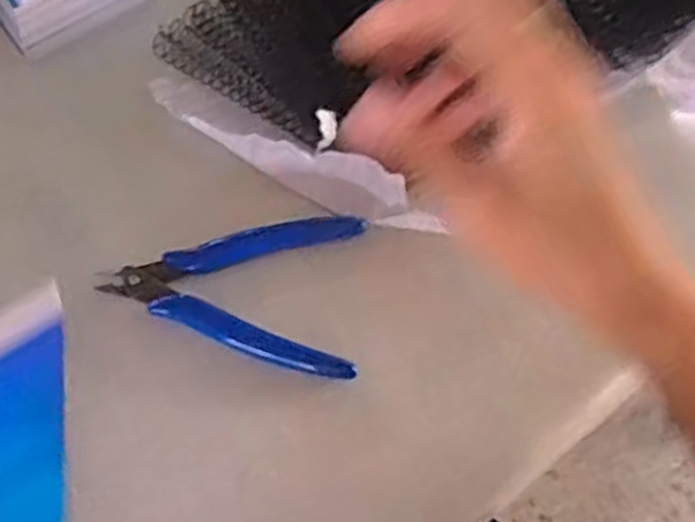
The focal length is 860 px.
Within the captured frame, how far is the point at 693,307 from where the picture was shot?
29.7 cm

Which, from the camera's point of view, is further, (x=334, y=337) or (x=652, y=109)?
(x=652, y=109)

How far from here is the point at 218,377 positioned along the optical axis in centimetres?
38.0

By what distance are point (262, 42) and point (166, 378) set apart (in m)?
0.189

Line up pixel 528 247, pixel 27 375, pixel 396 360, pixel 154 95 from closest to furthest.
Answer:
pixel 27 375 < pixel 528 247 < pixel 396 360 < pixel 154 95

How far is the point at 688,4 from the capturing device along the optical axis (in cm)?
48.2

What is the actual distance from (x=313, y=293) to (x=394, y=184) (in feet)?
0.207

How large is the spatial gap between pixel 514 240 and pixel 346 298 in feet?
0.385

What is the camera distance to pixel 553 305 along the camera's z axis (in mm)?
309

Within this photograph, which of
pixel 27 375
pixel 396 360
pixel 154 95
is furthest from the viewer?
pixel 154 95

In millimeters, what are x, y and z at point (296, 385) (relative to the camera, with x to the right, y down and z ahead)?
(-23, 56, 384)

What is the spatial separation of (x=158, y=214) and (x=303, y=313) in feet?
0.299

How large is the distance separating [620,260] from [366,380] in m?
0.132

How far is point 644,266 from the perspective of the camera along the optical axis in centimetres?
29.7

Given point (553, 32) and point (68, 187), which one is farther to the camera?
point (68, 187)

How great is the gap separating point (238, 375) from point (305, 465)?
5.0cm

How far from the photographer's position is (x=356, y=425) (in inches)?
15.03

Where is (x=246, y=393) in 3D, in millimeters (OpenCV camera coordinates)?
(-45, 59, 381)

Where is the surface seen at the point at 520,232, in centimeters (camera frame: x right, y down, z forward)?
(5.9, -0.9, 30.5)

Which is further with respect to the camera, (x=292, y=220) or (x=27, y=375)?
(x=292, y=220)

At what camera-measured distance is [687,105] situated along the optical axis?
0.450 meters

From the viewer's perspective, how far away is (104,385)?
0.369 metres

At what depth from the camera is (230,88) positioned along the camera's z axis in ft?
1.461
